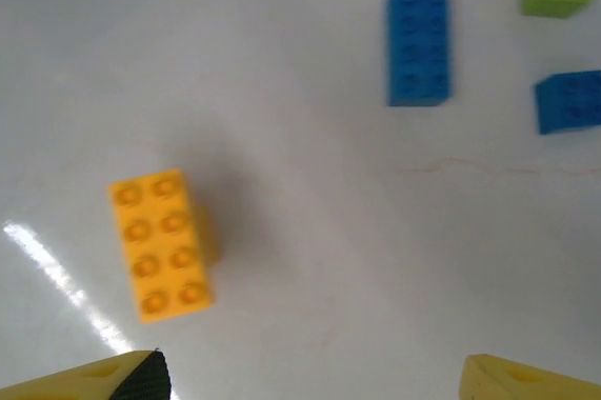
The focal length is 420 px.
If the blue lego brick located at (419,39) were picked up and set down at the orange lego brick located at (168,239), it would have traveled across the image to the left.
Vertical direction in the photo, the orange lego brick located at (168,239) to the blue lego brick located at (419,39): up.
